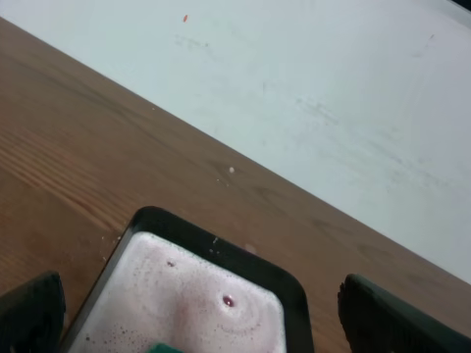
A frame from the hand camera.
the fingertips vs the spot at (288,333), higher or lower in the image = higher
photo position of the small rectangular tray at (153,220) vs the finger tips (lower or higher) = higher
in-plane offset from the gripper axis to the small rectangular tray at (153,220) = left by 4.8 centimeters; down by 10.6 centimeters
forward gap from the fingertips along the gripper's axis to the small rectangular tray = 19.5 centimeters
